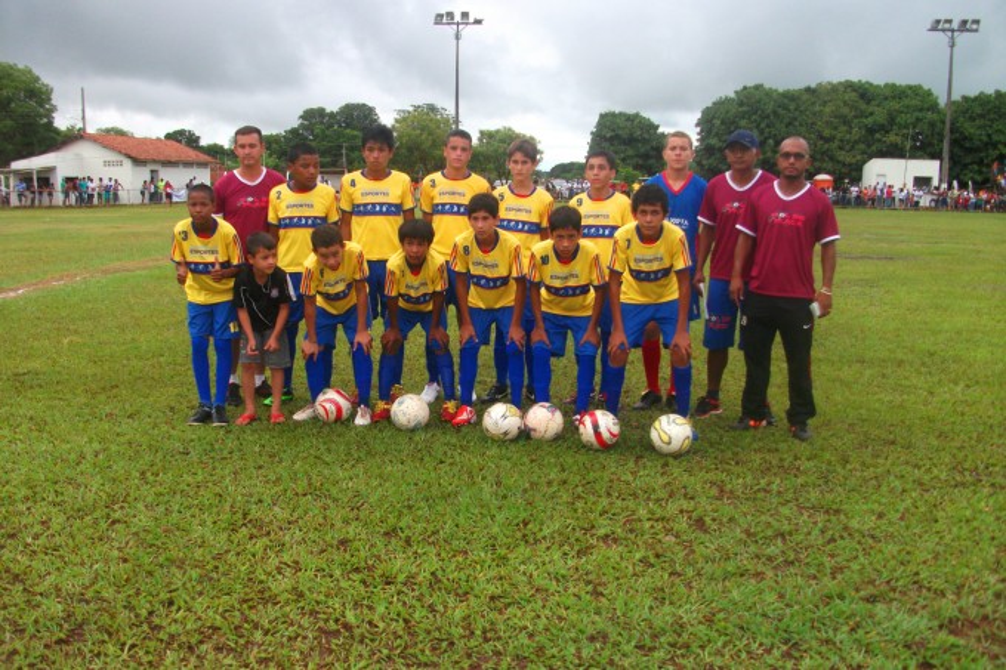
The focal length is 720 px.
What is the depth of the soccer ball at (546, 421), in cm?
490.2
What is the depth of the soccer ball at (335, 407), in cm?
525.4
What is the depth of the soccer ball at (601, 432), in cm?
471.1
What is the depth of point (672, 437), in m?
4.609
